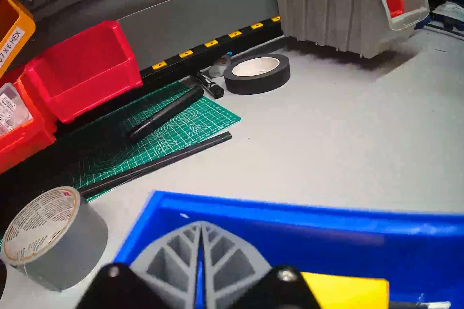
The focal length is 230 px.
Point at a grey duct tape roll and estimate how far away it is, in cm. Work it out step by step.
Location: (59, 249)
Edges: (25, 273), (89, 205)
Size in pixels = sqrt((89 - 25)^2 + (273 - 205)^2) = 93 px
Real size ≈ 7.7 cm
Distance from the camera = focal length * real size / size in pixels = 230 * 7.7 / 93 = 19.0 cm
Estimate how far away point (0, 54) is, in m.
0.232
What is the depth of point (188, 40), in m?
0.376
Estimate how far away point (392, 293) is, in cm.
11.5
